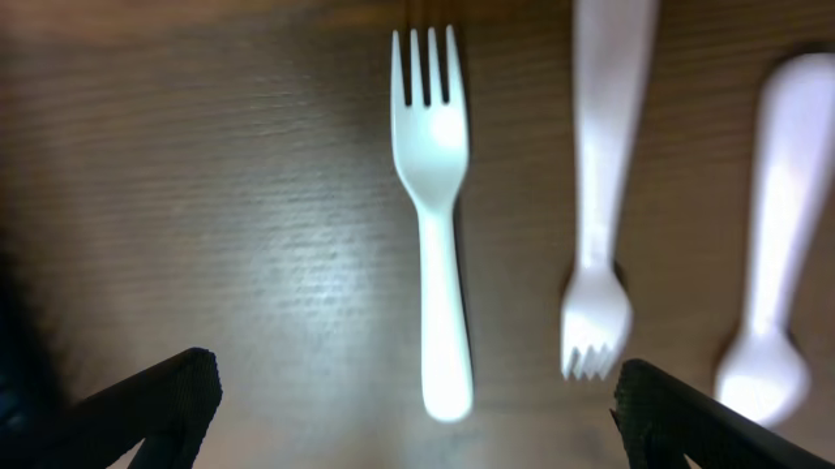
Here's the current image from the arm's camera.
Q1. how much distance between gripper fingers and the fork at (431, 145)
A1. About 8.4 cm

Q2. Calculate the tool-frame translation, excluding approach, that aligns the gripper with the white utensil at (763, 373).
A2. Right: 14.9 cm; down: 5.8 cm

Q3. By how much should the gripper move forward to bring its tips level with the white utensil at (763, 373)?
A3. About 6.7 cm

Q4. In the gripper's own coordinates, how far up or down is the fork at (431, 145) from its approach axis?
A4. Up: 3.8 cm

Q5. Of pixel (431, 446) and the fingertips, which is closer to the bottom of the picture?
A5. Pixel (431, 446)

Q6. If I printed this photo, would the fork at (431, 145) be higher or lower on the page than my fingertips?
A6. Higher

